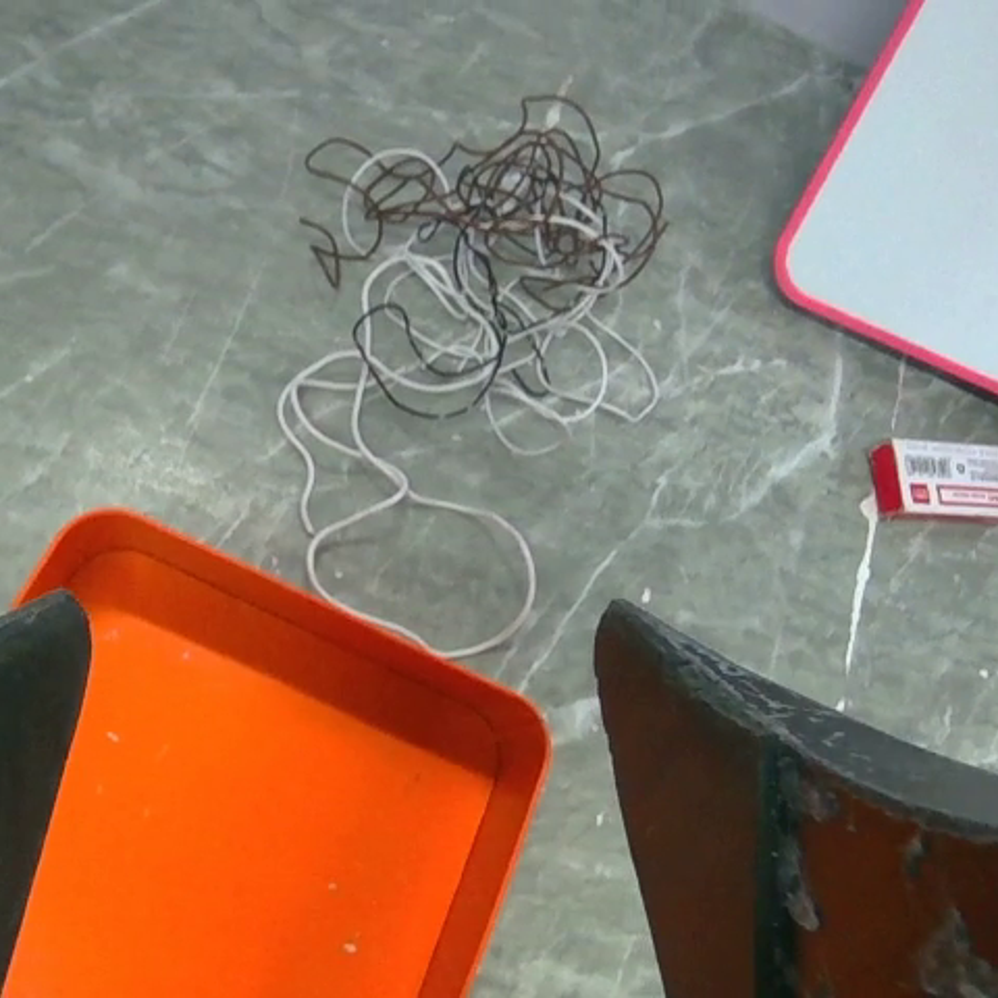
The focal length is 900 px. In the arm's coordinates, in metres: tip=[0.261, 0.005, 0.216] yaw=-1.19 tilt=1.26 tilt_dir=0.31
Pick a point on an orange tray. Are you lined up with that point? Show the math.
Orange tray: at (302, 784)
Where the gripper would land if lowered vertically: (241, 741)
Offset right in the image ~ 0.024 m
Offset up in the image ~ -0.016 m
Image right, in the arm's axes = (cos(yaw), sin(yaw)) = (cos(-1.19), sin(-1.19)) = (0.372, -0.928)
Image up, in the arm's axes = (-sin(yaw), cos(yaw)) = (0.928, 0.372)
Move = offset right * image right + offset up * image up = 0.024 * (0.372, -0.928) + (-0.016) * (0.928, 0.372) = (-0.006, -0.028) m
Target = tip + move = (0.261, 0.005) + (-0.006, -0.028) = (0.255, -0.023) m
Length of the move = sqrt((-0.006)**2 + (-0.028)**2) = 0.029 m
Lined up (within 0.02 m)? 0.029 >= 0.02, so no
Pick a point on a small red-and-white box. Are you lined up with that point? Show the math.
Small red-and-white box: at (938, 479)
Where the gripper would land if lowered vertically: (241, 741)
Offset right in the image ~ 0.324 m
Offset up in the image ~ 0.130 m
Image right, in the arm's axes = (cos(yaw), sin(yaw)) = (cos(-1.19), sin(-1.19)) = (0.372, -0.928)
Image up, in the arm's axes = (-sin(yaw), cos(yaw)) = (0.928, 0.372)
Move = offset right * image right + offset up * image up = 0.324 * (0.372, -0.928) + 0.130 * (0.928, 0.372) = (0.241, -0.252) m
Target = tip + move = (0.261, 0.005) + (0.241, -0.252) = (0.502, -0.247) m
Length of the move = sqrt(0.241**2 + (-0.252)**2) = 0.349 m
Lined up (within 0.02 m)? 0.349 >= 0.02, so no
